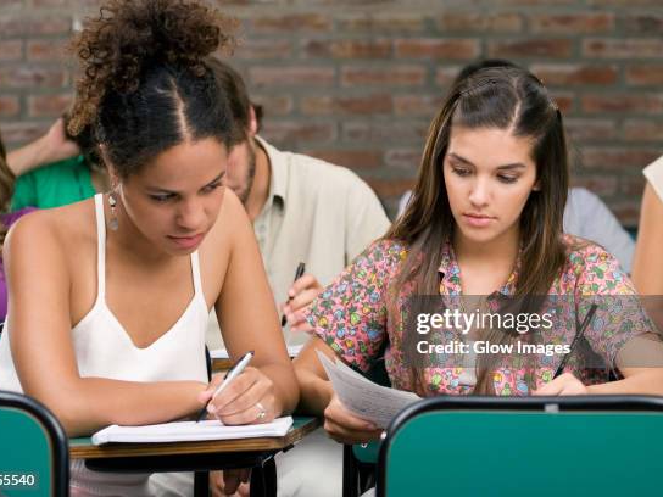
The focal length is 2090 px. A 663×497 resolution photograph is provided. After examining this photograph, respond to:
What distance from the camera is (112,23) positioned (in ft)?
12.3

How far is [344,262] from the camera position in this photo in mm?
5970

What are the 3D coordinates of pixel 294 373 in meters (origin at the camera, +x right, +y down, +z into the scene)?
(-0.07, 0.24, 3.94)

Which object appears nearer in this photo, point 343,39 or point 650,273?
point 650,273

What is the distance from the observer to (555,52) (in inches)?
300

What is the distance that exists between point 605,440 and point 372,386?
1.60 ft

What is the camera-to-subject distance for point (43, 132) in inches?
309

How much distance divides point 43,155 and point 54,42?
2.28 feet

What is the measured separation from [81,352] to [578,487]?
1.24 metres

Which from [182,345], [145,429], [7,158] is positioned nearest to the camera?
[145,429]

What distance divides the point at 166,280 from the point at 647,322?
922mm

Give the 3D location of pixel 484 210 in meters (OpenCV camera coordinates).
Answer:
(0.28, -0.07, 3.83)

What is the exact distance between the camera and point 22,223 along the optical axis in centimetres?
383

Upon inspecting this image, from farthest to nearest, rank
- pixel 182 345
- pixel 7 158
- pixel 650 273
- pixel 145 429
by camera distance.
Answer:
pixel 7 158 → pixel 650 273 → pixel 182 345 → pixel 145 429

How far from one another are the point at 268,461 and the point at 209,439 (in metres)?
0.77

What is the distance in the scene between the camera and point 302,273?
5565 mm

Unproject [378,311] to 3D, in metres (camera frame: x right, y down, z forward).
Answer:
(0.09, 0.12, 4.13)

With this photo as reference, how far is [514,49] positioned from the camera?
762 centimetres

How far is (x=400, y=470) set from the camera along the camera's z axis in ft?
9.70

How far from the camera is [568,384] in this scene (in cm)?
339

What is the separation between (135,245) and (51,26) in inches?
156

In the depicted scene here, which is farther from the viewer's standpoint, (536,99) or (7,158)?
(7,158)

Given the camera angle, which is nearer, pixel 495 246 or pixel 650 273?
pixel 495 246
